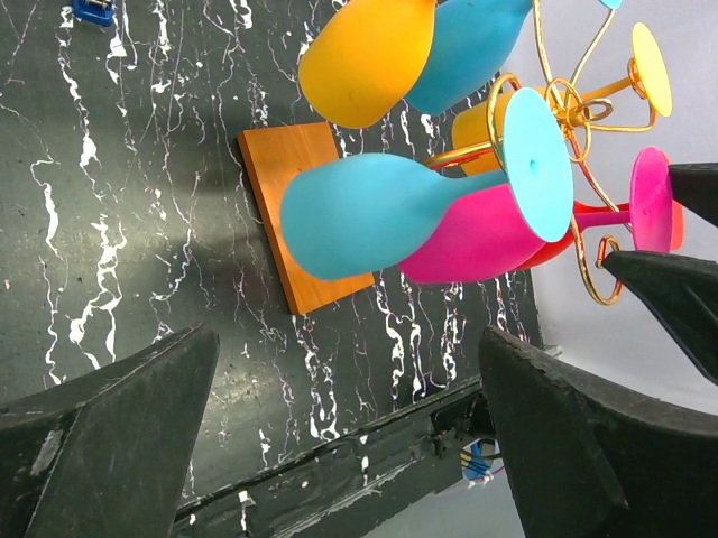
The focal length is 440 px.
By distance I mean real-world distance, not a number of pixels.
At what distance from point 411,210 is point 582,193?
25.90 inches

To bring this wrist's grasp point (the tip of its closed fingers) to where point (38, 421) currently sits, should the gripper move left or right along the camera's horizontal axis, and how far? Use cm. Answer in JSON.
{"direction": "left", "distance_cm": 4.5}

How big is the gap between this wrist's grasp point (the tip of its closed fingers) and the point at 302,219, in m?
0.165

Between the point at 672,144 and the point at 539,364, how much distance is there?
0.765 m

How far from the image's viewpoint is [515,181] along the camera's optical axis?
196mm

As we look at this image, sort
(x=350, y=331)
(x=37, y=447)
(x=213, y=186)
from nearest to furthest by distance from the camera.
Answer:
(x=37, y=447) → (x=213, y=186) → (x=350, y=331)

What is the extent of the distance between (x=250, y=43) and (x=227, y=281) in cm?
28.0

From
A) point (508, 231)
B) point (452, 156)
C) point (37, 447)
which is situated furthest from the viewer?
point (452, 156)

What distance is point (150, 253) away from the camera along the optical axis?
0.419 meters

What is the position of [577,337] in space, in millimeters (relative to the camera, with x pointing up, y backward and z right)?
(-127, -838, 434)

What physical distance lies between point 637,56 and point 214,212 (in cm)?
39.3

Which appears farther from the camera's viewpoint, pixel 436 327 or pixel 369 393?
pixel 436 327

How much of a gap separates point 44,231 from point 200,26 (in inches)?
10.69

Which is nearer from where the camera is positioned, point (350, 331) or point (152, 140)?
point (152, 140)

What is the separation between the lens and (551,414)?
9.3cm

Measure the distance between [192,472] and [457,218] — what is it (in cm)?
34.8

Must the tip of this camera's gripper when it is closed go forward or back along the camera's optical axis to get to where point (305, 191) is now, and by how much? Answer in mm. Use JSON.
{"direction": "forward", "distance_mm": 149}

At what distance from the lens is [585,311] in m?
0.816

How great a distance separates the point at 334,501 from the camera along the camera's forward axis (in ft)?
1.714

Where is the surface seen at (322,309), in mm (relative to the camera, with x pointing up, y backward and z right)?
(-46, -536, -34)

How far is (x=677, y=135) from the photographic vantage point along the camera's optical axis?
0.669m

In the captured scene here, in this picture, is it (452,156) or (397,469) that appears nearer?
(452,156)

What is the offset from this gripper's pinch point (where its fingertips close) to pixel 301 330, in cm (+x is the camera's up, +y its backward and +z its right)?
(-4.9, -36.5, -5.6)

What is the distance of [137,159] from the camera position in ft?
1.375

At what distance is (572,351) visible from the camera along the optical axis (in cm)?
84.9

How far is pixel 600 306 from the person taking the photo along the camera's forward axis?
79.3 centimetres

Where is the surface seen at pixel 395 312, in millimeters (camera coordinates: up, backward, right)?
(-56, -610, 62)
